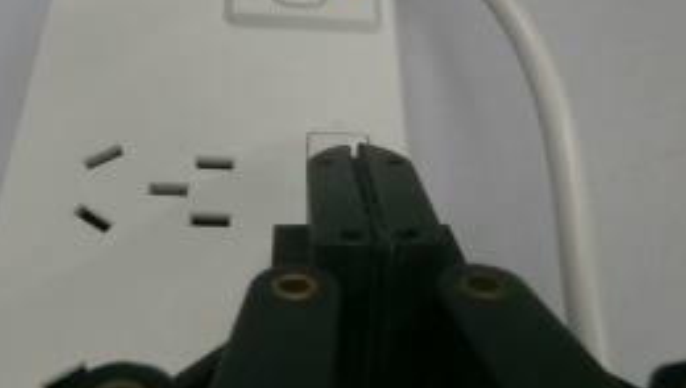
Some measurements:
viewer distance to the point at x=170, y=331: 11 centimeters
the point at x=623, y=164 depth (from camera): 16 centimeters
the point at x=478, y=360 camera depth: 6 centimeters
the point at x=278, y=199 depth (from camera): 12 centimeters
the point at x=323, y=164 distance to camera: 11 centimeters
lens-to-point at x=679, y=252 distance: 16 centimeters
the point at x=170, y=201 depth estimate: 11 centimeters
